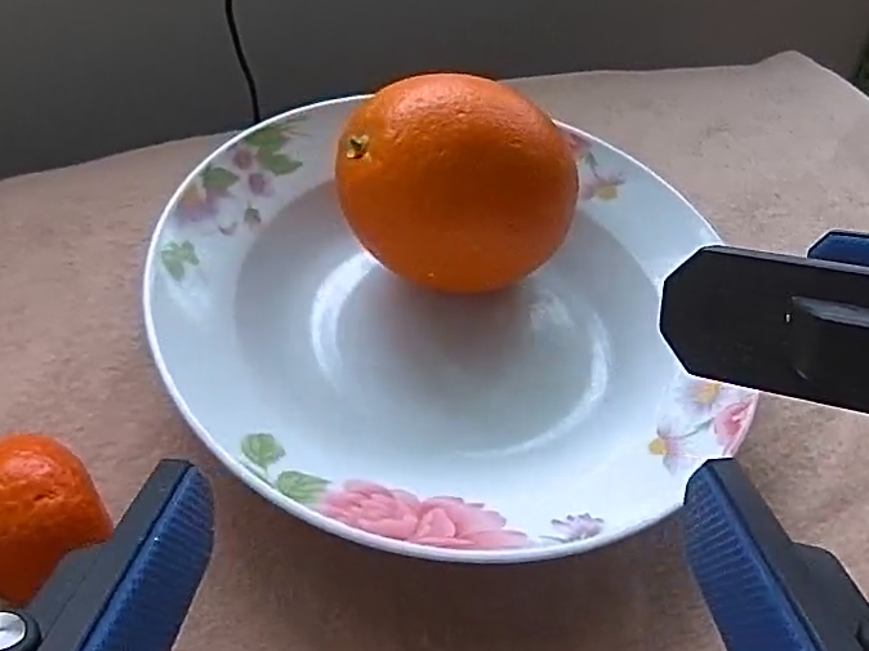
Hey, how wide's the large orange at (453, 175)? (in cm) 6.9
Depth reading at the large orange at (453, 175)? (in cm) 21.1
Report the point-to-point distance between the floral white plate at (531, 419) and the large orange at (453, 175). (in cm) 7.3
